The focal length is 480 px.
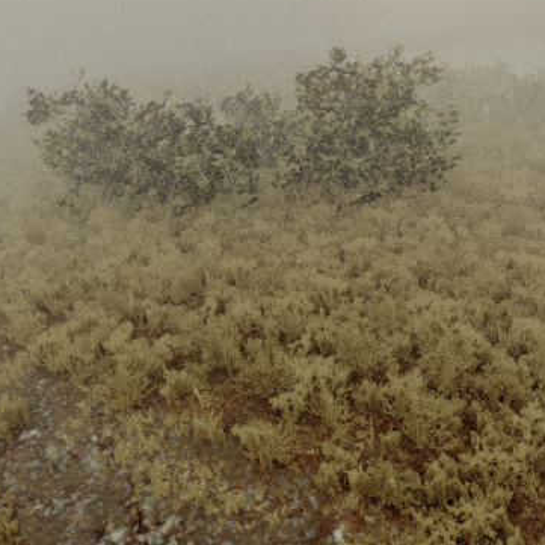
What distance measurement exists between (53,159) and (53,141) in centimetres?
45

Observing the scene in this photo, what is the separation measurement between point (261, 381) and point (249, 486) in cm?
137

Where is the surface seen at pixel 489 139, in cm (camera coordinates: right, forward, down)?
(635, 1455, -396)

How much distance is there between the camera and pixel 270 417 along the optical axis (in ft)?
19.9

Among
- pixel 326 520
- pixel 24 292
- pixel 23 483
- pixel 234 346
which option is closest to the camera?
pixel 326 520

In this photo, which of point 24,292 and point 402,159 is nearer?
point 24,292

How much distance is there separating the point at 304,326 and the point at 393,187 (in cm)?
550

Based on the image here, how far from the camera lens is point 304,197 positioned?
11.7m

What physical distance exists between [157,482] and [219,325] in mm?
2400

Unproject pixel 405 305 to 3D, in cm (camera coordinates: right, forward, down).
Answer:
(189, 718, 45)

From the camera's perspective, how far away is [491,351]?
20.9 feet

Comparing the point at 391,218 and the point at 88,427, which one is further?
the point at 391,218

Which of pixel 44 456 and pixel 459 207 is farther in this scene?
pixel 459 207

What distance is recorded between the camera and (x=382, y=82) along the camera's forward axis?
9956mm

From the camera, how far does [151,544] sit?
4776 millimetres

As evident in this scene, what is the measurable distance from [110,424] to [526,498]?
467 centimetres

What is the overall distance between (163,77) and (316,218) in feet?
107

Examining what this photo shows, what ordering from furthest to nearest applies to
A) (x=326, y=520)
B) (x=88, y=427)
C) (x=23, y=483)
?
(x=88, y=427) → (x=23, y=483) → (x=326, y=520)

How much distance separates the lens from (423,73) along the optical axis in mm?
11524

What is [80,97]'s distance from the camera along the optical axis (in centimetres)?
1129

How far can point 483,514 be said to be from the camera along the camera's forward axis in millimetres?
4490

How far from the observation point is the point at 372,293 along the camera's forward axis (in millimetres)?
8031

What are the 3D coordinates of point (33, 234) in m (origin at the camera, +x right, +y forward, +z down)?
(-6.13, 11.90, -0.98)
